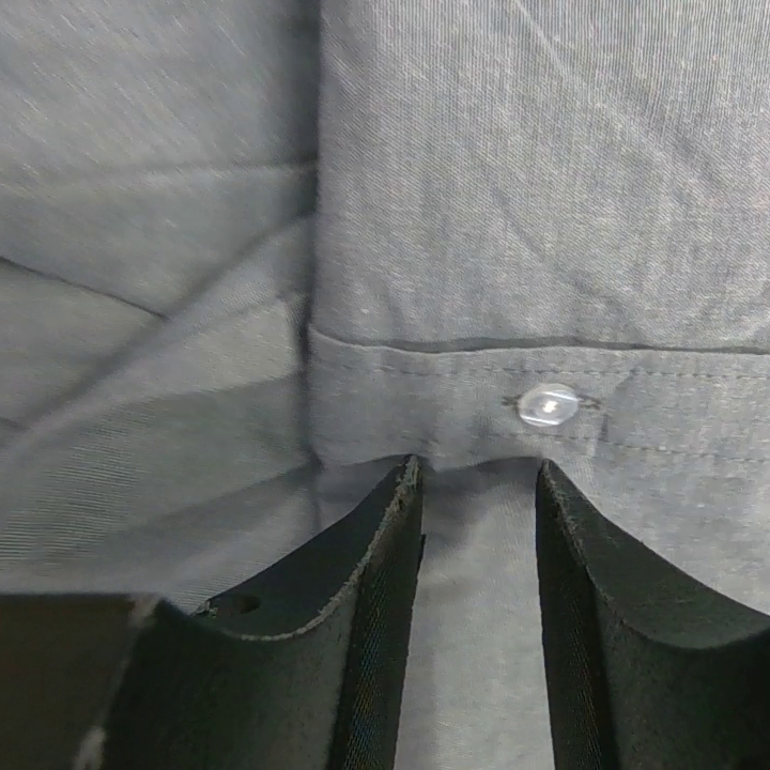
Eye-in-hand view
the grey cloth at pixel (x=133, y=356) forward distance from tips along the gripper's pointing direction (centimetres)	0.7
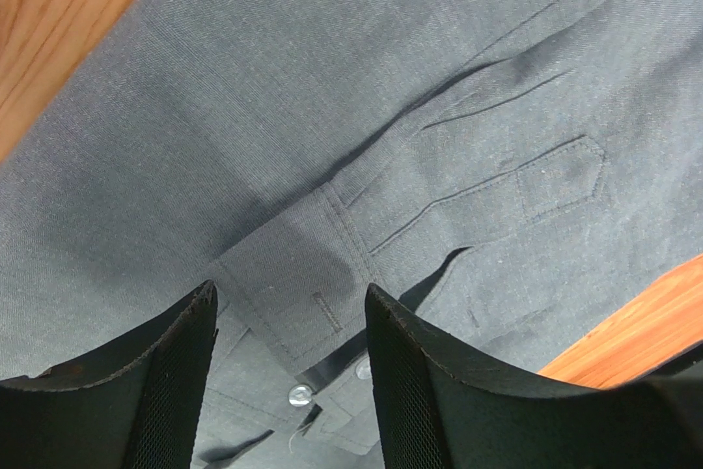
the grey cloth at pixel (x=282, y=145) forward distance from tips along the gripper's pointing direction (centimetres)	3.3
